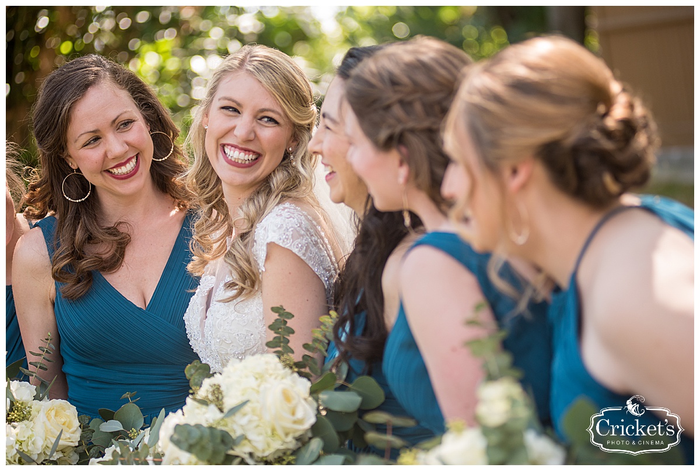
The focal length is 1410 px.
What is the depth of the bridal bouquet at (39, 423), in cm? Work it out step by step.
Edge pixels: (26, 382), (26, 464)
Real size ≈ 11.1 cm
Size in the image = 464 − 382 = 82 px
Distance = focal length × real size / size in the image = 1410 × 11.1 / 82 = 190.9 cm
